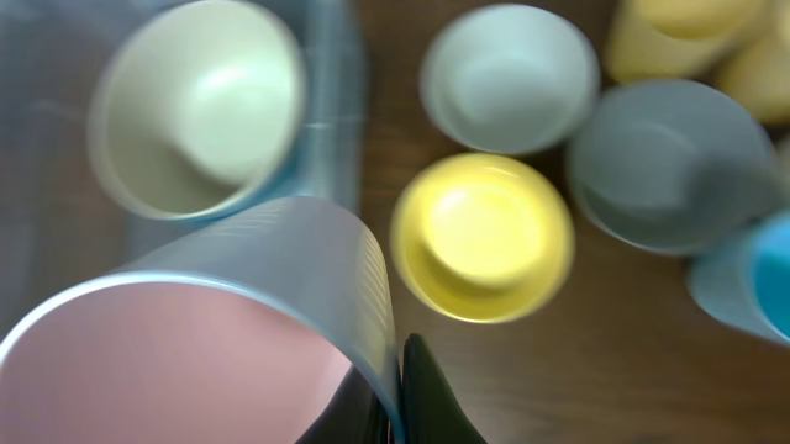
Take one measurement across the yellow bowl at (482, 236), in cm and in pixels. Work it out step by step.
Actual span ≈ 11.8 cm
Edges: (466, 319), (499, 157)
Span in pixels = √((499 − 466)² + (319 − 157)²) = 165 px
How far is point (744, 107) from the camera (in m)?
0.277
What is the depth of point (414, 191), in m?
0.304
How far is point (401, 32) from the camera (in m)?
0.372
